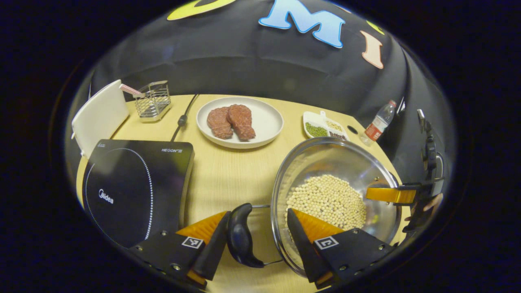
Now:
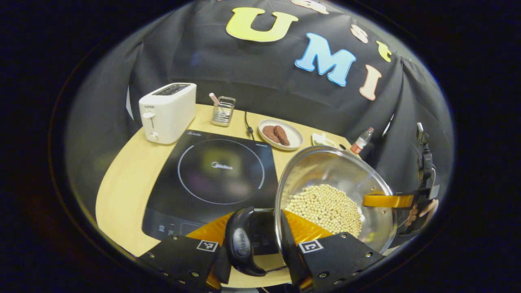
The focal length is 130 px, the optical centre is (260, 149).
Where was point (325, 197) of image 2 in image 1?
[328, 188]
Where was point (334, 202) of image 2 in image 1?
[337, 193]
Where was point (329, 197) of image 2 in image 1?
[332, 188]
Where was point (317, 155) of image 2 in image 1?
[317, 146]
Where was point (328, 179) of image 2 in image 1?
[330, 169]
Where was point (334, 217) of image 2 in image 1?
[337, 209]
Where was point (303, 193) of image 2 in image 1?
[305, 185]
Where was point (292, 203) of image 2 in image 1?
[294, 196]
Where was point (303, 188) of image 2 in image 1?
[305, 180]
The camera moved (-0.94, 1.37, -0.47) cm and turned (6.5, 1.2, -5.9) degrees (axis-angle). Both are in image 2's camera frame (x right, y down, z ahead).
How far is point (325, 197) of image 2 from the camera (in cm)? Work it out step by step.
Match in image 1: (328, 188)
Lens distortion: too large to triangulate
Depth by eye ≈ 22.0 cm
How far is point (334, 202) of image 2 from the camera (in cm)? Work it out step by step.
Match in image 1: (337, 193)
Lens distortion: too large to triangulate
Depth by eye ≈ 21.5 cm
